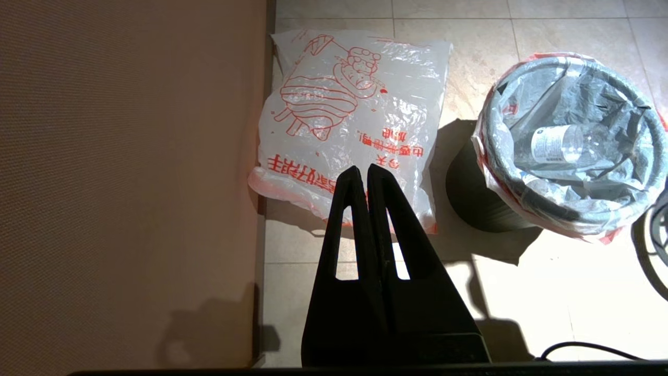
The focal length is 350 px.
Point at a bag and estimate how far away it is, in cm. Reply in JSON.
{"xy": [351, 111], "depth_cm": 68.8}
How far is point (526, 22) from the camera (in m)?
0.96
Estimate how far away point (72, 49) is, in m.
0.20
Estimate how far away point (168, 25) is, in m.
0.31
